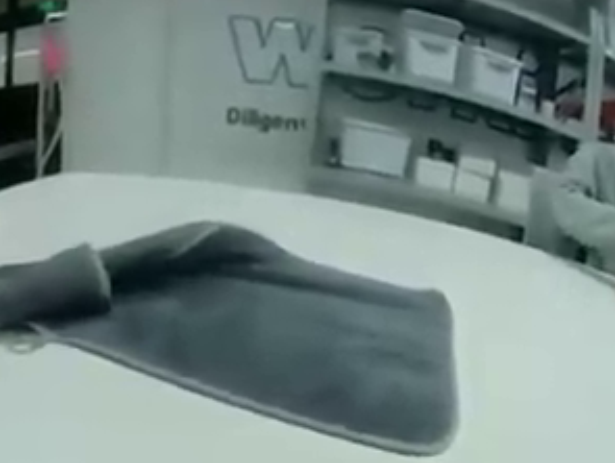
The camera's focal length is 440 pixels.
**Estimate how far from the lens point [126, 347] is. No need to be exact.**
1 foot

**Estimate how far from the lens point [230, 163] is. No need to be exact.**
9 feet

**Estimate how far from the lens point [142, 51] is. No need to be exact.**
8 feet

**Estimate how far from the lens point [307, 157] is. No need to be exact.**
9 feet

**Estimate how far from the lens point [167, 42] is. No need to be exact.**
8 feet

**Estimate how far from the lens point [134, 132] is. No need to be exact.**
9 feet

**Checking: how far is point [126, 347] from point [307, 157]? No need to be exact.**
8 feet

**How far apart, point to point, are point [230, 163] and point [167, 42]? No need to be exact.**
3 feet

